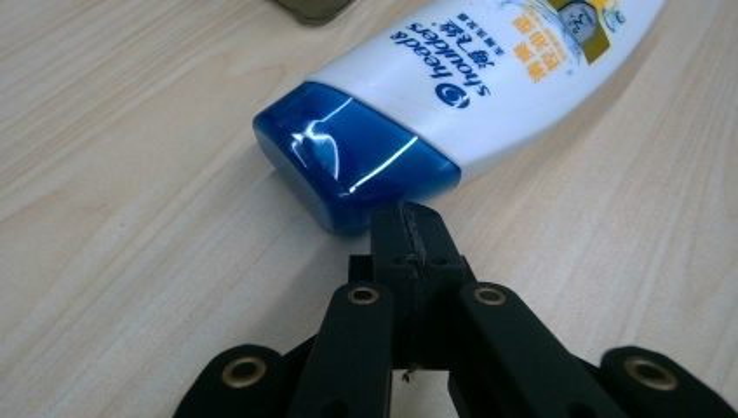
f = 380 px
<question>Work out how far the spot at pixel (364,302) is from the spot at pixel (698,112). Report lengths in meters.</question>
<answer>About 0.168 meters.</answer>
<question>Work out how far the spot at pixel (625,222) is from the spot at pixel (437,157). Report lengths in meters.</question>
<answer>About 0.077 meters.</answer>
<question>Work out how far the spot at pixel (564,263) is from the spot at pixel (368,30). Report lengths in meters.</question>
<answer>About 0.120 meters.</answer>
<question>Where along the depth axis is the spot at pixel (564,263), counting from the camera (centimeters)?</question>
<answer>About 12.6 centimeters.</answer>
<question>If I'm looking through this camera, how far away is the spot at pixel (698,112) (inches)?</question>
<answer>About 6.0 inches.</answer>
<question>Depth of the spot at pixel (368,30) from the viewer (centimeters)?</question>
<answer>About 16.0 centimeters.</answer>
